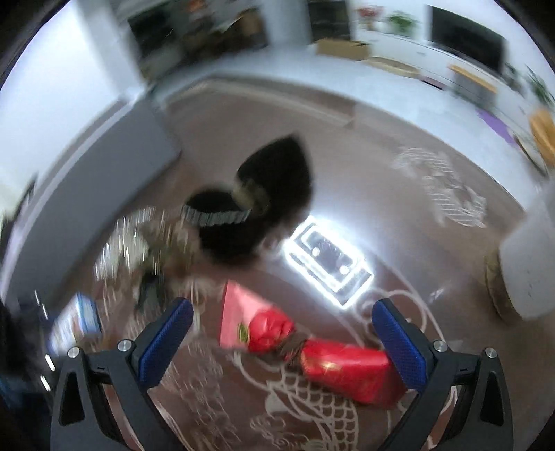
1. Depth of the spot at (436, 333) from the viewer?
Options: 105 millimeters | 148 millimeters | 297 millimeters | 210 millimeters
105 millimeters
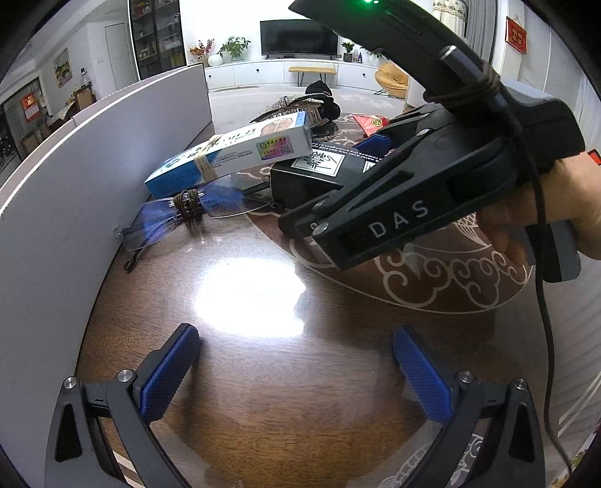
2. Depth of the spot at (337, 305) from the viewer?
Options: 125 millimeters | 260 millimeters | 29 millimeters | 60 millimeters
125 millimeters
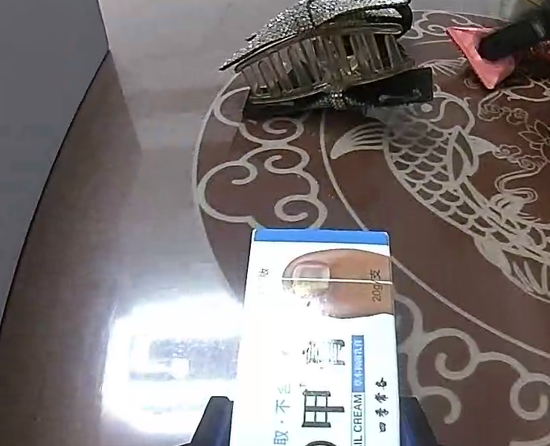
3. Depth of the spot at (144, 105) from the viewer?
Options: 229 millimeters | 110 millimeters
229 millimeters
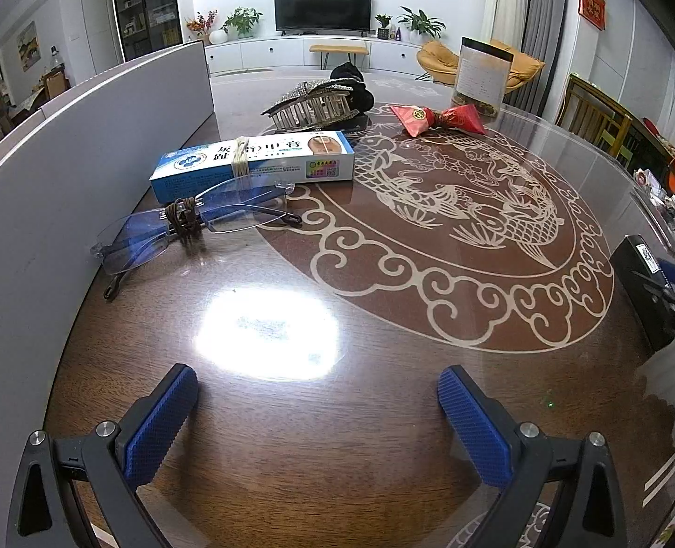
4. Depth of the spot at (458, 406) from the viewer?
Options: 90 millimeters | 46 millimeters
90 millimeters
